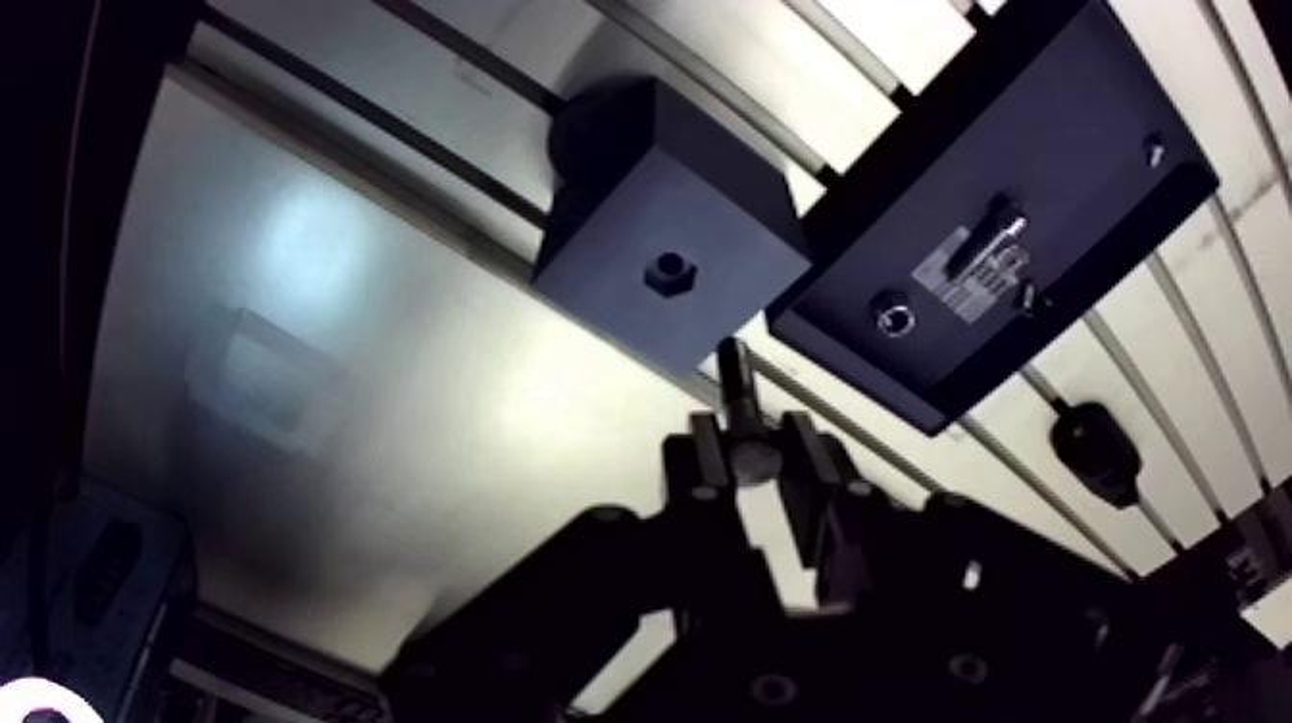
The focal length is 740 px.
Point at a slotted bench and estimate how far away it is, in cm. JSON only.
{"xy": [427, 102], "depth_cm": 29.5}
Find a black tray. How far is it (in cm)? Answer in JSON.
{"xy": [1077, 118], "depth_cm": 27.0}
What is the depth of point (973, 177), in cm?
29.5
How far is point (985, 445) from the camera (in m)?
0.424
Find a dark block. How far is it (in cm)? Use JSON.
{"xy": [635, 200], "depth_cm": 24.7}
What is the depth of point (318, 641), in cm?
61.4
